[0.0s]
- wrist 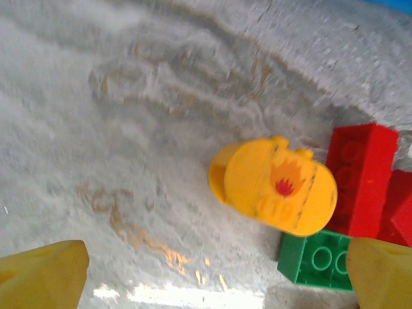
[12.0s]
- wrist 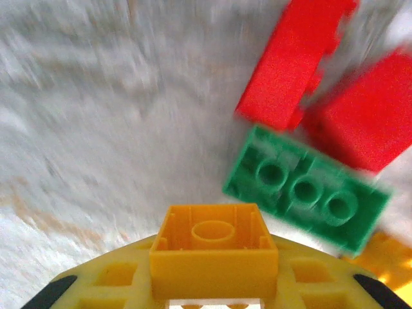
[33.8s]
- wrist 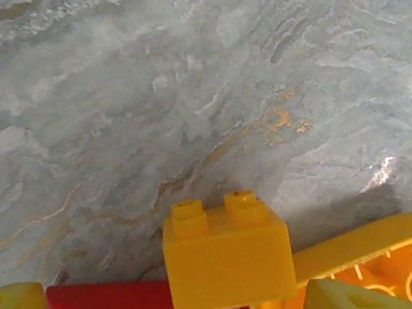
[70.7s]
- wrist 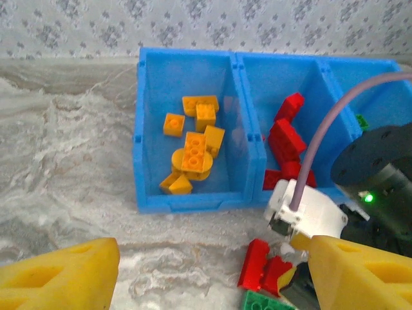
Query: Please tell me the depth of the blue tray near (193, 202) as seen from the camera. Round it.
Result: 0.33 m
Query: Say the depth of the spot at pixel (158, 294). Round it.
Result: 0.32 m
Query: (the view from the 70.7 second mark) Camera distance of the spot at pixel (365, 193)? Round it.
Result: 0.16 m
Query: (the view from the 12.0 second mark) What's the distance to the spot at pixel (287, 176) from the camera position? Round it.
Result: 0.10 m
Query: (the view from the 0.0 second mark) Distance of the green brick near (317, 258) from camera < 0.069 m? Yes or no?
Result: no
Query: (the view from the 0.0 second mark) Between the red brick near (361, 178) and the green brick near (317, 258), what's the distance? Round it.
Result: 0.05 m
